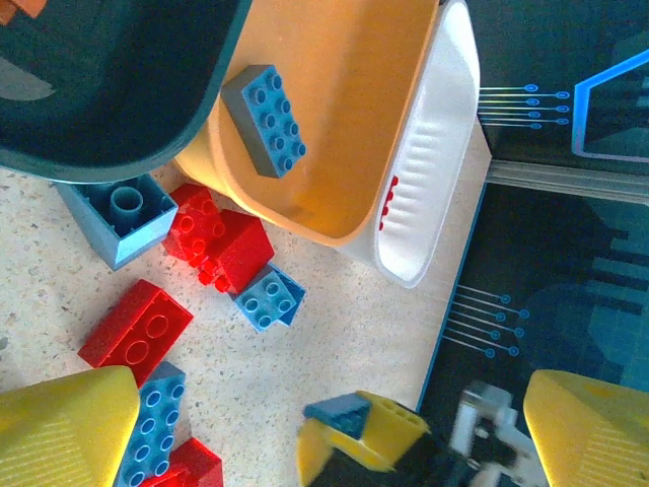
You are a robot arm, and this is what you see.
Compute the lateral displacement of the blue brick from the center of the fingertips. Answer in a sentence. The side offset from the fingertips to the blue brick works out to 4.0 centimetres left.
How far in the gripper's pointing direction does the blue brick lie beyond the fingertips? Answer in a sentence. For the fingertips to be even with the blue brick, the arm must advance 17.2 centimetres.
